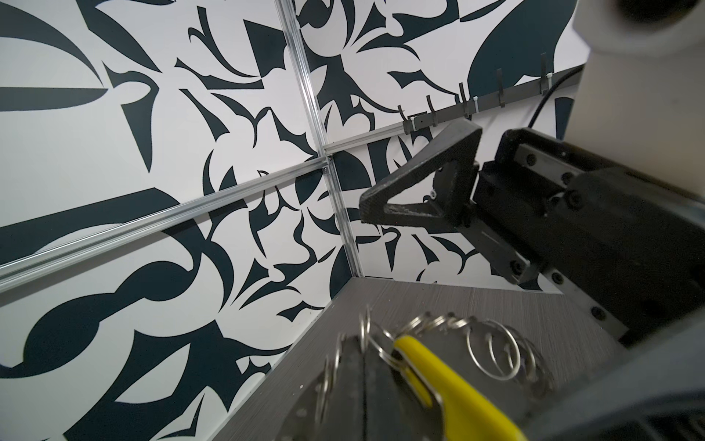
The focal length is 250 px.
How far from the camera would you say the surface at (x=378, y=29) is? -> 65.8 cm
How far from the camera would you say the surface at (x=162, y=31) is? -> 49.1 cm
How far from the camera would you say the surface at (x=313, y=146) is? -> 84.1 cm
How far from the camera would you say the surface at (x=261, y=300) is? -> 64.0 cm
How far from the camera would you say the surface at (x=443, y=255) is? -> 78.1 cm
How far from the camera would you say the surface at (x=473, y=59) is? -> 57.5 cm
